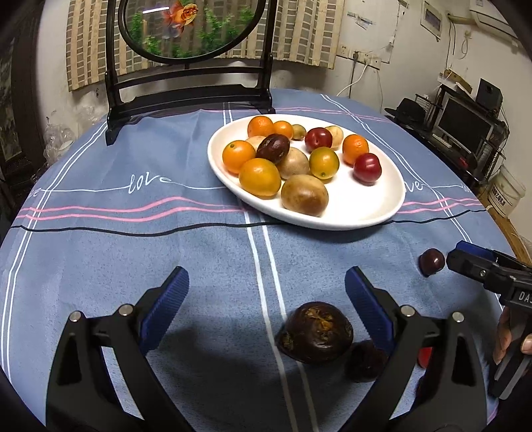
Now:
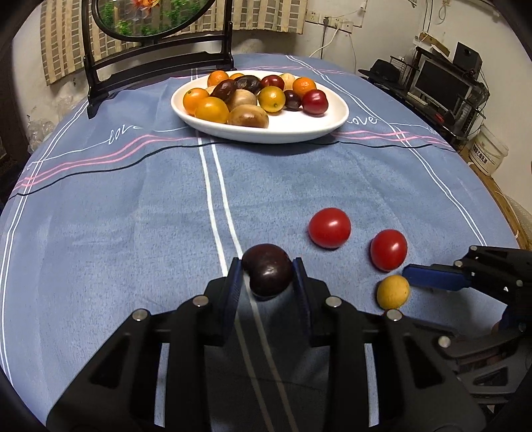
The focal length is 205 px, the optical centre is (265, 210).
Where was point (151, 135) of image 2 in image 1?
[184, 197]
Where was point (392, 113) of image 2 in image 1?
[432, 173]
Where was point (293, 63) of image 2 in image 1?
[331, 105]
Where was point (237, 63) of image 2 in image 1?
[274, 101]
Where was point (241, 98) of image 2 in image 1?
[292, 160]
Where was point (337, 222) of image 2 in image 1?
hidden
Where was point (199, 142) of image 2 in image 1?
[247, 219]
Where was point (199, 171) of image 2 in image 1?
[250, 264]
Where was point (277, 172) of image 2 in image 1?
[337, 269]
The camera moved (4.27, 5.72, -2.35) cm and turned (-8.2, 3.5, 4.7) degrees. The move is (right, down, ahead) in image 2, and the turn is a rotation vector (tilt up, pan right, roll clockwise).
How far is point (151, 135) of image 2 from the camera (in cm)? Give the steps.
In image 1: (184, 197)
Lens distortion: too large to triangulate
Depth by eye ≈ 20.6 cm
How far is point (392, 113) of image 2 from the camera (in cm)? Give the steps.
In image 1: (432, 173)
Lens distortion: too large to triangulate
Depth by eye ≈ 33.6 cm
